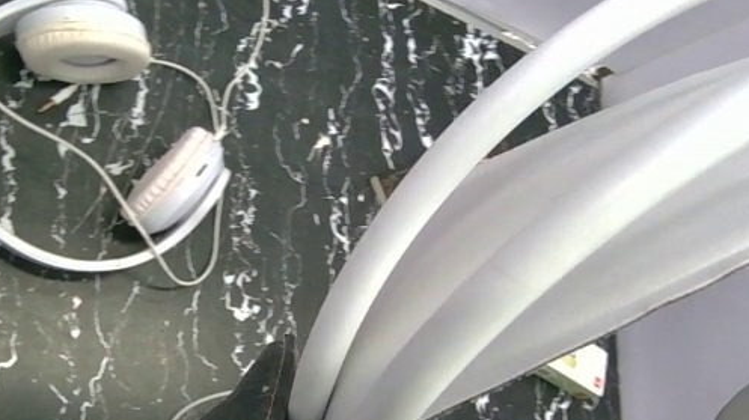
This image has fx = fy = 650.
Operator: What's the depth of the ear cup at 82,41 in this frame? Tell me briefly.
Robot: 17.2 inches.
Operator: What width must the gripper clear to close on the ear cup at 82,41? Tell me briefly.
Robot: Probably around 3.5 inches.
